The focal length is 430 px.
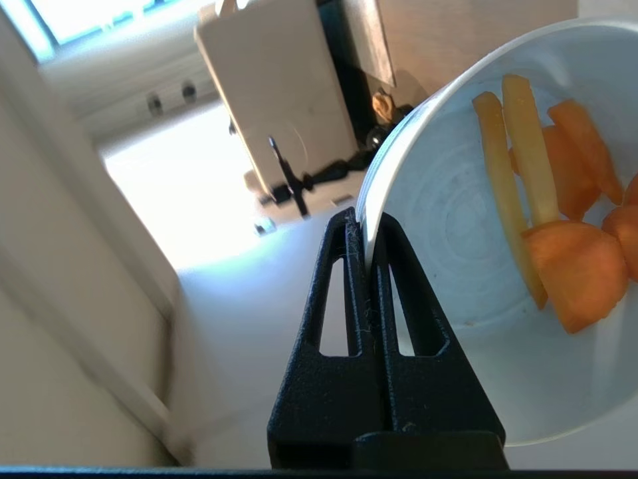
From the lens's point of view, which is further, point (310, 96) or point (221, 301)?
point (310, 96)

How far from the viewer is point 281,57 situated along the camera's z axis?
6.534ft

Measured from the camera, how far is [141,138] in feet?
12.51

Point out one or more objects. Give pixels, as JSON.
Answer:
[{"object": "scraps", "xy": [576, 266]}]

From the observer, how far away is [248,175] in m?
2.27

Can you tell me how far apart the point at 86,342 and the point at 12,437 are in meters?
0.12

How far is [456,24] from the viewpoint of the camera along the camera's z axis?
1026mm

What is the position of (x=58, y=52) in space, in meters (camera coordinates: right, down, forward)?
(-2.186, -1.574, 3.665)

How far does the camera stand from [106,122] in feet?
13.18

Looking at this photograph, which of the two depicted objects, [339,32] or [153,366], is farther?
[339,32]

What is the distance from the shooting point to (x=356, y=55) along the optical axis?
191.9 cm

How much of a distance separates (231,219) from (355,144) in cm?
75.1

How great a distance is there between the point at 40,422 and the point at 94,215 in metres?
0.30

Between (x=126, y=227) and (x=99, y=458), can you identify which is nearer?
(x=99, y=458)

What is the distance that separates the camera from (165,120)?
4076mm

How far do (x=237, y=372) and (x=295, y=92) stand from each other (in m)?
1.76

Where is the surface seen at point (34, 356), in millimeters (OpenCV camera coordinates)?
(-249, 103, 378)

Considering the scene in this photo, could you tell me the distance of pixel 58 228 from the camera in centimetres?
49.2
